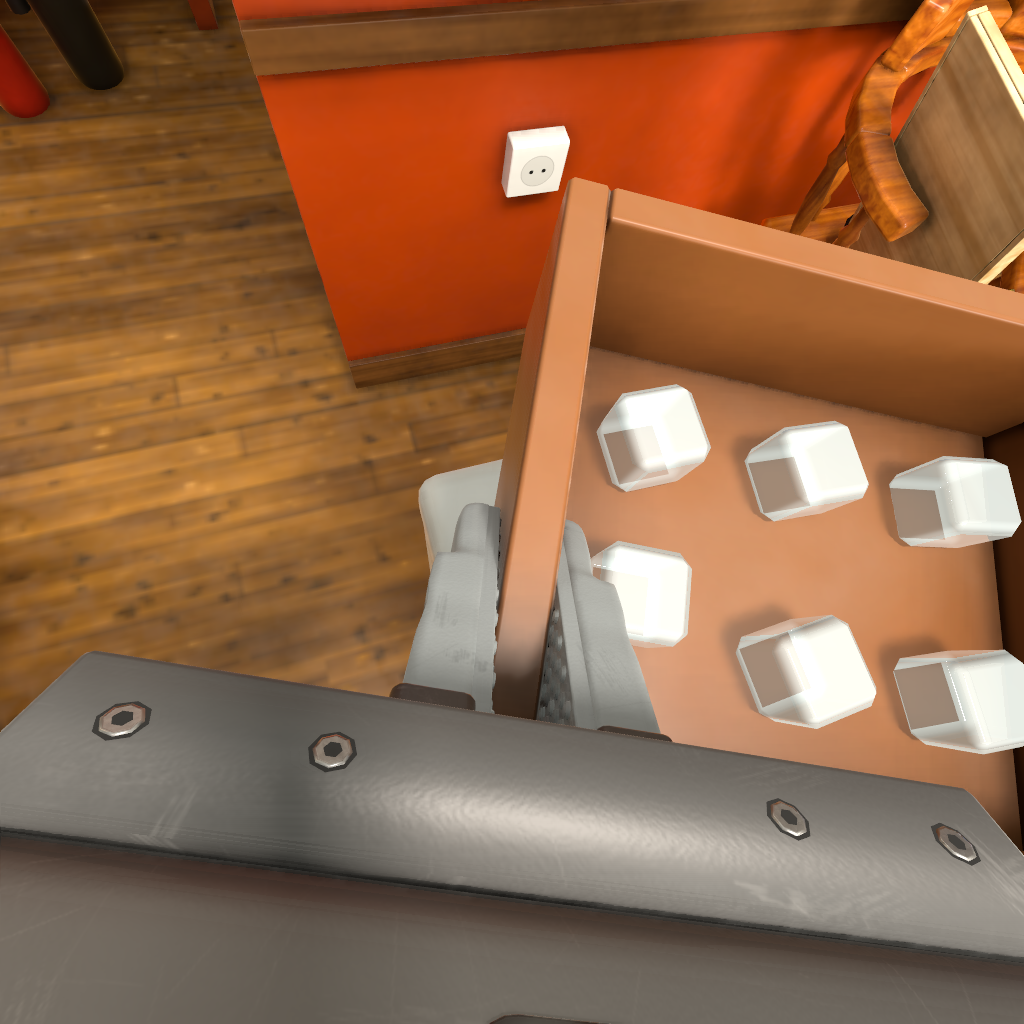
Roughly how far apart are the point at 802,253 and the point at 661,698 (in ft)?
0.446

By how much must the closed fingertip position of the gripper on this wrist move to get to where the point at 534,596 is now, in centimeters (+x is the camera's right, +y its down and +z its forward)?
(0.3, 0.9, -4.0)

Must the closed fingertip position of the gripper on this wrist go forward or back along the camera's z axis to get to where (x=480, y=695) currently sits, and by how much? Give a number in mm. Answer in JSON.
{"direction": "back", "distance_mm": 68}

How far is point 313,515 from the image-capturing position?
1155 millimetres

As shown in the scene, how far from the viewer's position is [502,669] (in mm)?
108

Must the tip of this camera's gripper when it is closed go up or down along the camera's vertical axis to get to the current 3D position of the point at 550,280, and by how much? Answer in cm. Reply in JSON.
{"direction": "up", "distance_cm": 6.8}

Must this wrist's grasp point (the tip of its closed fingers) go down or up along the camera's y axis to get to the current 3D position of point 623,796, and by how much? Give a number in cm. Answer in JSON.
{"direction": "down", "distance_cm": 2.2}

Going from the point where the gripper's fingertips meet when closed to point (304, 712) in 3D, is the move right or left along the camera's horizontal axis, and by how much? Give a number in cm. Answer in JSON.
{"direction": "left", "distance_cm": 2.4}

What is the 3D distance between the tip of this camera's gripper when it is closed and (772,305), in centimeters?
10.6

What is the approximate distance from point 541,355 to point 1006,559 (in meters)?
0.195

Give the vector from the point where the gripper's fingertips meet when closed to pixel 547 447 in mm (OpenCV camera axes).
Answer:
(7, -23, -30)

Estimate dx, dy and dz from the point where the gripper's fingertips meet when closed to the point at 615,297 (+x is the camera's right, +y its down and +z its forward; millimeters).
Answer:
(32, -77, 18)

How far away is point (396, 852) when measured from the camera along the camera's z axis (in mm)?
48

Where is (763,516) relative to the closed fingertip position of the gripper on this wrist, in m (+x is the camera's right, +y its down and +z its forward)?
(0.088, -0.007, 0.038)

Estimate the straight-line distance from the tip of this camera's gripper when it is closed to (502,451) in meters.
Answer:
1.105

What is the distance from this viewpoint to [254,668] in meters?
1.064

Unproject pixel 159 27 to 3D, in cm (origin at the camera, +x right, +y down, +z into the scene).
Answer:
(-94.0, -129.3, 143.1)

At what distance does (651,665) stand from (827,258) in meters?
0.129

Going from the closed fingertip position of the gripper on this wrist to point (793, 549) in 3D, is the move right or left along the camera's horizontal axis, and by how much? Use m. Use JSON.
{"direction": "right", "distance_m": 0.098}

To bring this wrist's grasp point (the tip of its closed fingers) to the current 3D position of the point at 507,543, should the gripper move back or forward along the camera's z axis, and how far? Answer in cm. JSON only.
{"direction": "back", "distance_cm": 3.6}
